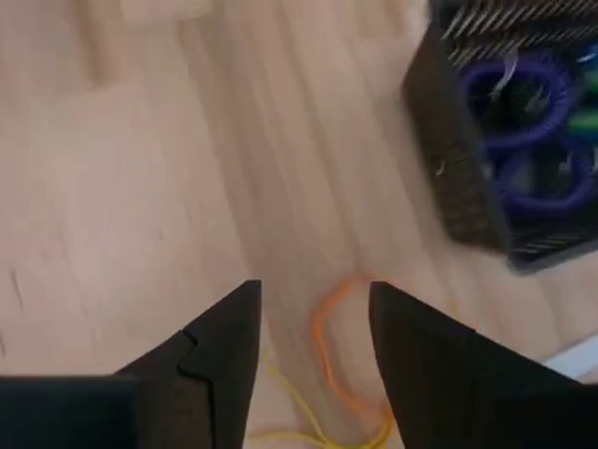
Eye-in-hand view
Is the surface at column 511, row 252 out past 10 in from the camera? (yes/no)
no
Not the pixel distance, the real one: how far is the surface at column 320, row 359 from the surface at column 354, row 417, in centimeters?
3.0 cm
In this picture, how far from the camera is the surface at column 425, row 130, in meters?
It's 0.197 m away.
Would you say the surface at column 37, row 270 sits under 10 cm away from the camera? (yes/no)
no
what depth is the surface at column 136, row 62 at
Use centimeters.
Close to 17.6 cm.
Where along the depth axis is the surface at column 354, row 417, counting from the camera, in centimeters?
Close to 18.1 cm.
